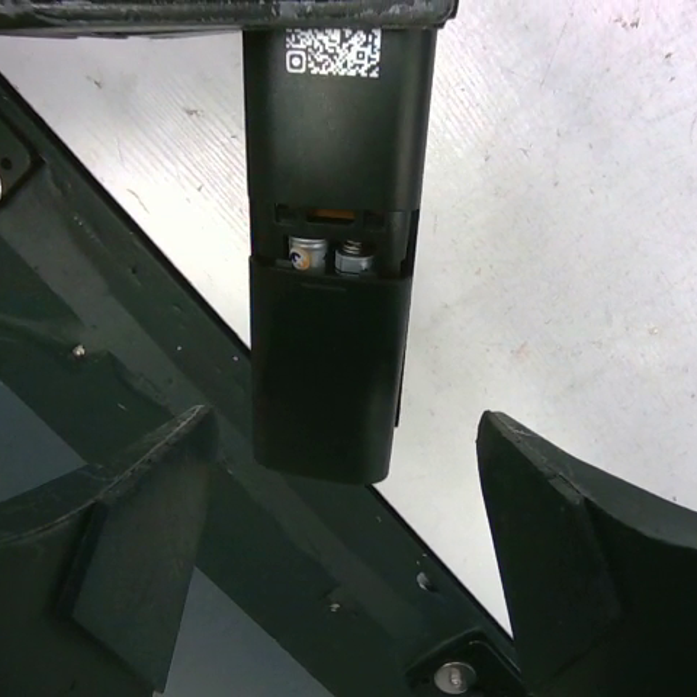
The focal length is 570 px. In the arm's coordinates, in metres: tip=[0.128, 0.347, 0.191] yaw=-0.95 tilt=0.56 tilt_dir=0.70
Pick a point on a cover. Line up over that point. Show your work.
Cover: at (327, 378)
Going straight down, the gripper lands at: (344, 416)
Gap right in the picture ≈ -0.004 m
Gap up in the picture ≈ 0.012 m
Picture right, in the arm's axes = (cos(yaw), sin(yaw)) = (cos(-0.95), sin(-0.95)) = (0.582, -0.813)
Picture up, in the arm's axes = (-sin(yaw), cos(yaw)) = (0.813, 0.582)
Move = gap right × picture right + gap up × picture up = -0.004 × (0.582, -0.813) + 0.012 × (0.813, 0.582) = (0.007, 0.010) m
Goal = tip + move = (0.128, 0.347) + (0.007, 0.010) = (0.135, 0.357) m
Length of the move = √(0.007² + 0.010²) = 0.012 m
Lined up before the move (within 0.02 m)? 0.012 < 0.02, so yes
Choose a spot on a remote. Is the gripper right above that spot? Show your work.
Remote: at (337, 138)
Going straight down, the gripper lands at: (344, 416)
Gap right in the picture ≈ -0.001 m
Gap up in the picture ≈ 0.068 m
Picture right, in the arm's axes = (cos(yaw), sin(yaw)) = (cos(-0.95), sin(-0.95)) = (0.582, -0.813)
Picture up, in the arm's axes = (-sin(yaw), cos(yaw)) = (0.813, 0.582)
Move = gap right × picture right + gap up × picture up = -0.001 × (0.582, -0.813) + 0.068 × (0.813, 0.582) = (0.055, 0.040) m
Goal = tip + move = (0.128, 0.347) + (0.055, 0.040) = (0.183, 0.387) m
Length of the move = √(0.055² + 0.040²) = 0.068 m
Lined up (within 0.02 m)? 0.068 ≥ 0.02, so no
